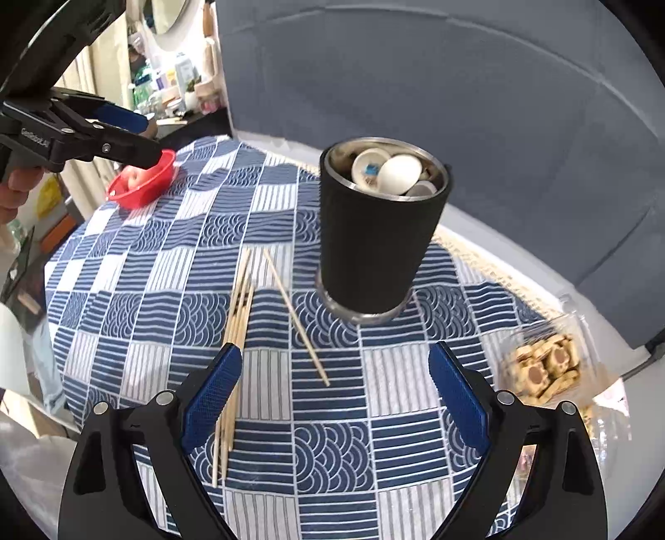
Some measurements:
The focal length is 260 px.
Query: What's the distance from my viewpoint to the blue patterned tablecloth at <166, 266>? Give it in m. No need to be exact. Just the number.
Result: 0.32
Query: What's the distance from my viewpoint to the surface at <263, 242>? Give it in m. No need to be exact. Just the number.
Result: 0.34
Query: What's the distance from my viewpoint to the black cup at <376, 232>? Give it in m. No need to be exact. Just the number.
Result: 0.18
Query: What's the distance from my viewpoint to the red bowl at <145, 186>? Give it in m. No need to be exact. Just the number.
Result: 0.36
